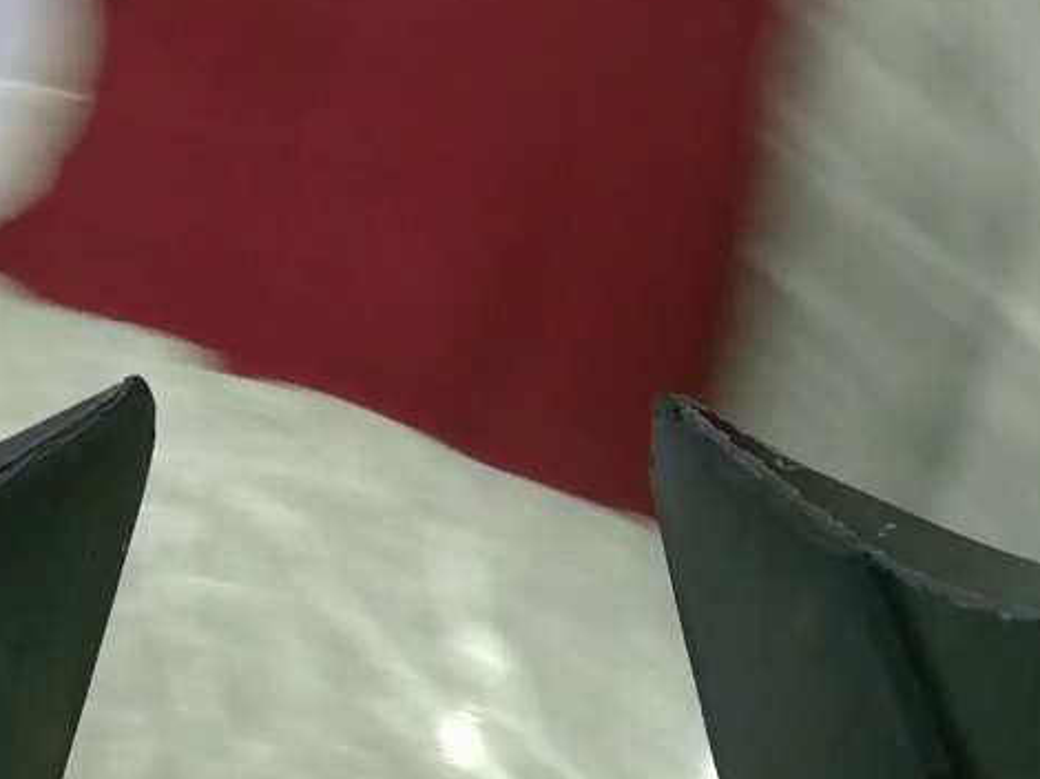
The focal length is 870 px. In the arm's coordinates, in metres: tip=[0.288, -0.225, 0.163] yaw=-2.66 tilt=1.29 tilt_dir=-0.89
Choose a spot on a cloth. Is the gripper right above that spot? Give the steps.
Cloth: at (414, 153)
Where the gripper would land: (684, 503)
Gap right in the picture ~ -0.090 m
Gap up in the picture ~ 0.139 m
Picture right, in the arm's axes = (cos(yaw), sin(yaw)) = (cos(-2.66), sin(-2.66)) = (-0.886, -0.463)
Picture up, in the arm's axes = (-sin(yaw), cos(yaw)) = (0.463, -0.886)
Move = gap right * picture right + gap up * picture up = -0.090 * (-0.886, -0.463) + 0.139 * (0.463, -0.886) = (0.144, -0.081) m
New position = tip + move = (0.288, -0.225) + (0.144, -0.081) = (0.432, -0.306) m
Distance to move = sqrt(0.144**2 + (-0.081)**2) = 0.165 m
Lined up (within 0.02 m)? 0.165 >= 0.02, so no
